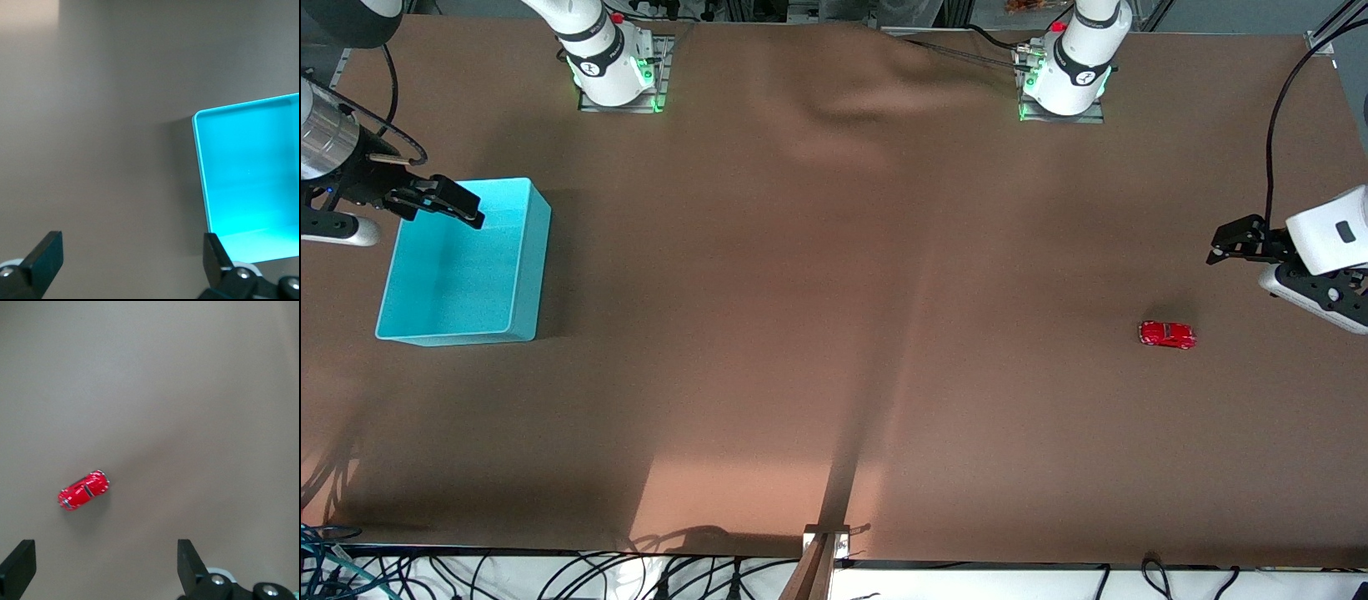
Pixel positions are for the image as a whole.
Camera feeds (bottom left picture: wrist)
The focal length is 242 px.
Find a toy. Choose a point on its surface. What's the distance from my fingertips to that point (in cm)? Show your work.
Where the fingertips would meet: at (107, 544), depth ≈ 16.4 cm
Toy: at (83, 491), depth ≈ 45.6 cm
Ahead = object depth - fingertip depth = 45.6 - 16.4 = 29.2 cm
Right of the fingertips ≈ -6.2 cm
Down from the fingertips ≈ 1.0 cm
Distance = sqrt(ahead^2 + right^2 + down^2) = sqrt(29.2^2 + (-6.2)^2 + 1.0^2) = 29.9 cm
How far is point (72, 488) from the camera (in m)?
0.463
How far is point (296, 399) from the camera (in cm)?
49.7
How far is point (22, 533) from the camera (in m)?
0.521
